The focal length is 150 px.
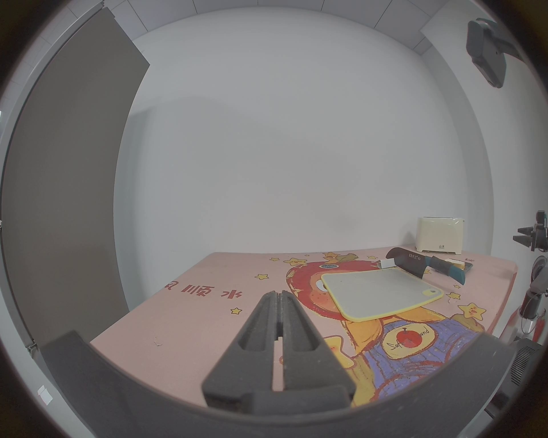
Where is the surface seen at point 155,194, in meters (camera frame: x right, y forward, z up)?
(-0.567, 0.598, 0.113)

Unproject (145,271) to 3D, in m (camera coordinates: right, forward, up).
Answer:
(-0.673, 0.606, -0.281)

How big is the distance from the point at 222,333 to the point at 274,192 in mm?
531

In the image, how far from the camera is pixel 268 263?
49.8 centimetres

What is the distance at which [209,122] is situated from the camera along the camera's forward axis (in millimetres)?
597

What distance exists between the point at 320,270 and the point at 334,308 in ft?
0.64

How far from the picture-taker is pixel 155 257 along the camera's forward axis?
606 millimetres

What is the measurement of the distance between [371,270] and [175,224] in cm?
78.6

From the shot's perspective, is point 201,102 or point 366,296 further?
point 201,102

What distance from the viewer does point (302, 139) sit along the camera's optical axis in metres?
0.62

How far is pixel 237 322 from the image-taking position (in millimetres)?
202

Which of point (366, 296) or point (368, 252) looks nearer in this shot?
point (366, 296)

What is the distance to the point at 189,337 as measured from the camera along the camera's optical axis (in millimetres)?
156

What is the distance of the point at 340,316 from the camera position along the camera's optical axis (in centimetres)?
20.8

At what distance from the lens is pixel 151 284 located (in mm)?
608

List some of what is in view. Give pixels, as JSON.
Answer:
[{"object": "cream toaster", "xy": [439, 234]}, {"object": "teal handle", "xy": [441, 266]}, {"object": "grey panel", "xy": [62, 188]}]

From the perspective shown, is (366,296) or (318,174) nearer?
(366,296)

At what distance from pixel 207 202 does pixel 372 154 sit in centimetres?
83.3
